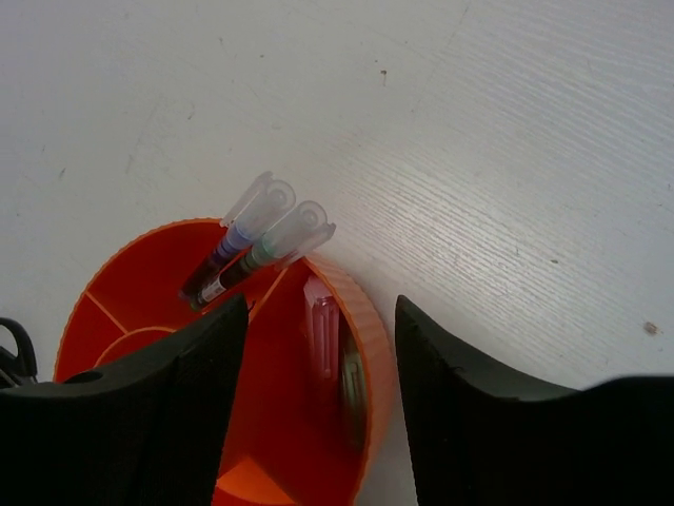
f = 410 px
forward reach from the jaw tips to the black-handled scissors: 1.9 inches
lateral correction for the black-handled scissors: left
